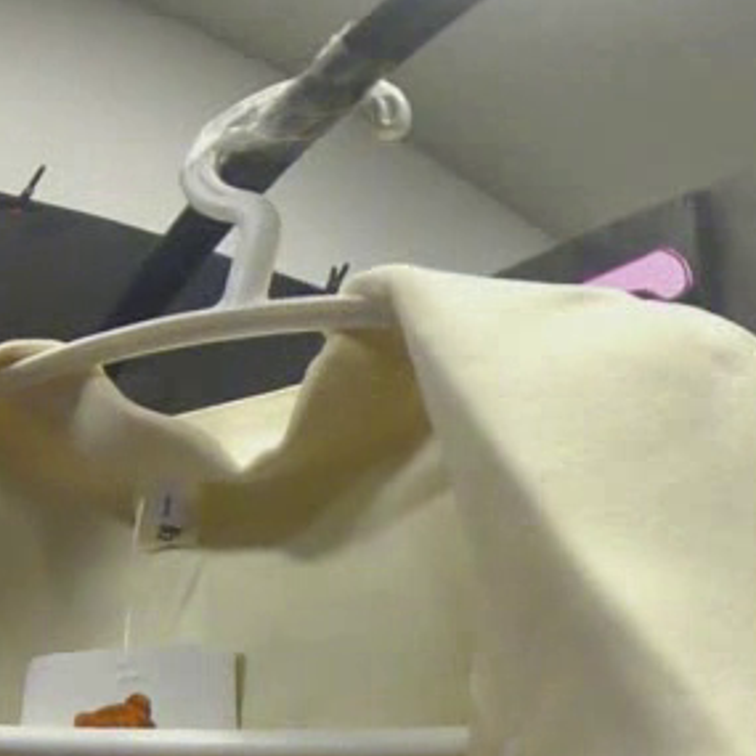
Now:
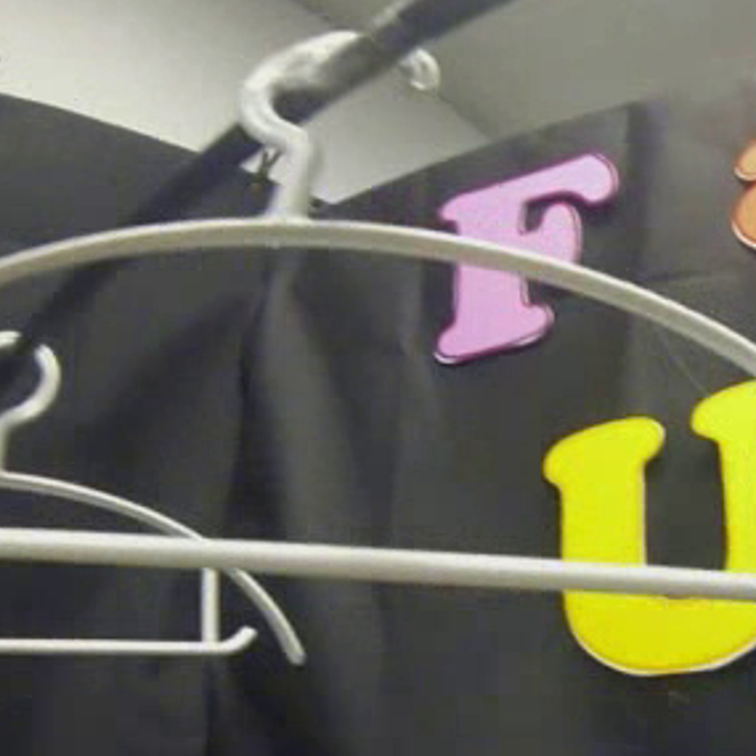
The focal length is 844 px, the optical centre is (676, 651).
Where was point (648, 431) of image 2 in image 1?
hidden
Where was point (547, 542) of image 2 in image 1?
hidden
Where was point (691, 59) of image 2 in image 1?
[751, 142]
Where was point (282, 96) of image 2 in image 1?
[231, 161]
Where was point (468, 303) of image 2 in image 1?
hidden
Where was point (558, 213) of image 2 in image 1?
hidden
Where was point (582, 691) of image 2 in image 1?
out of view
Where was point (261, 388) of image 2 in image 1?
hidden
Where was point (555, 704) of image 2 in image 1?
out of view
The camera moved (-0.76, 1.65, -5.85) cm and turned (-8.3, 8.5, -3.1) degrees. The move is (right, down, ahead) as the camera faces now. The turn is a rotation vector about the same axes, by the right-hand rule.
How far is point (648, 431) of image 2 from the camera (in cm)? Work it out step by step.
Match in image 1: hidden, so can't triangulate
Depth by eye ~ 87.7 cm
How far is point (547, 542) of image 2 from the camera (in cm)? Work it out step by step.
Match in image 1: hidden, so can't triangulate
Depth by eye ~ 89.4 cm
